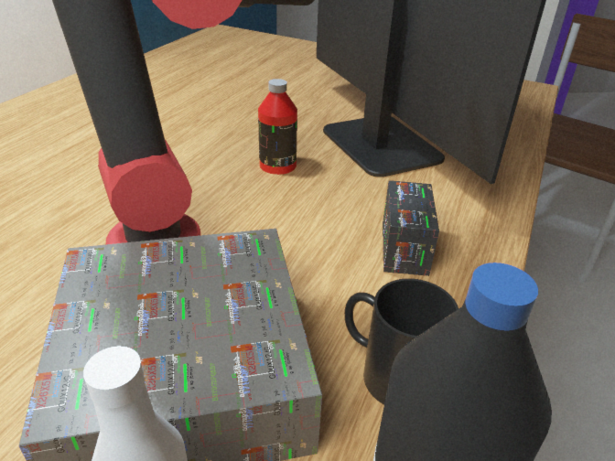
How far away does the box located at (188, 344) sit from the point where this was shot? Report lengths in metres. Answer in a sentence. The camera sees the box located at (188, 344) at a depth of 0.490 m.
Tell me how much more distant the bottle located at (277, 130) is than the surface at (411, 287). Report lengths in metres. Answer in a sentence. The depth of the bottle located at (277, 130) exceeds that of the surface at (411, 287) by 0.329 m.
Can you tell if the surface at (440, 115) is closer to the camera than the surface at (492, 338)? No
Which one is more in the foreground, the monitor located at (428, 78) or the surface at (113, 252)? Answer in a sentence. Checking the monitor located at (428, 78) against the surface at (113, 252), the one with less depth is the surface at (113, 252).
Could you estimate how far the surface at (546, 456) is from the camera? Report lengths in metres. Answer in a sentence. Measured from the camera, the surface at (546, 456) is 1.403 m away.
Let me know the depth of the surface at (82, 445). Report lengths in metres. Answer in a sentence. From the viewpoint of this photo, the surface at (82, 445) is 0.422 m away.
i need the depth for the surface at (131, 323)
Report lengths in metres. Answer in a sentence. Looking through the camera, the surface at (131, 323) is about 0.509 m away.
